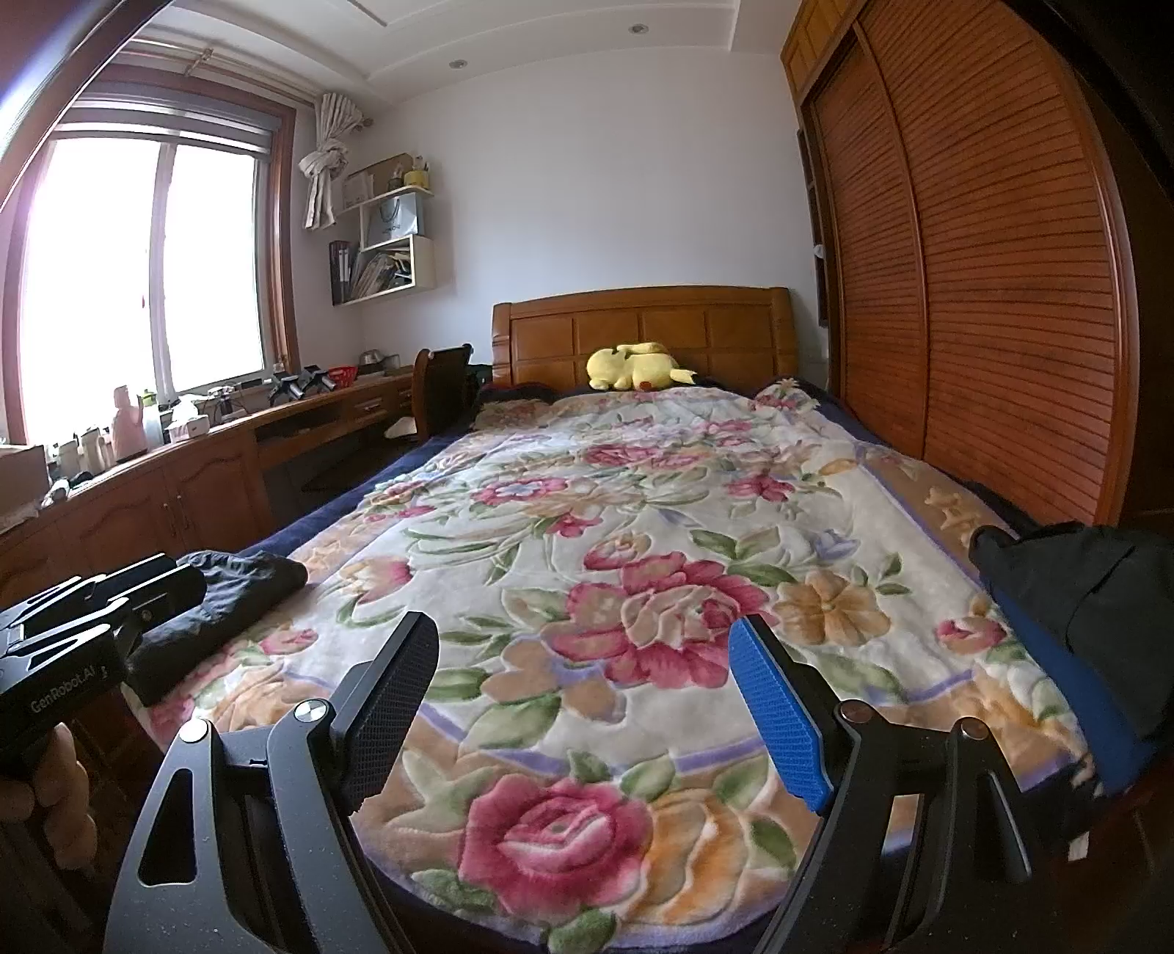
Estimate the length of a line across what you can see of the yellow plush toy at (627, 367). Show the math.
Physical span ≈ 36.3 cm
Edges: (587, 372), (676, 363)
Span in the image = √((676 − 587)² + (372 − 363)²) = 89 px
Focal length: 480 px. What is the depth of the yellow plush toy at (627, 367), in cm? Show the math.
Distance from the camera = focal length × physical span ÷ span in the image = 480 × 36.3 ÷ 89 = 195.8 cm
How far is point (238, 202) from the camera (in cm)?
131.7
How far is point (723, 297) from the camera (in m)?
1.89
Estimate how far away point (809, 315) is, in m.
1.86
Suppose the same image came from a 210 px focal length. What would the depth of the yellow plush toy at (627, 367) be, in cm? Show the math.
Distance from the camera = focal length × physical span ÷ span in the image = 210 × 36.3 ÷ 89 = 85.7 cm
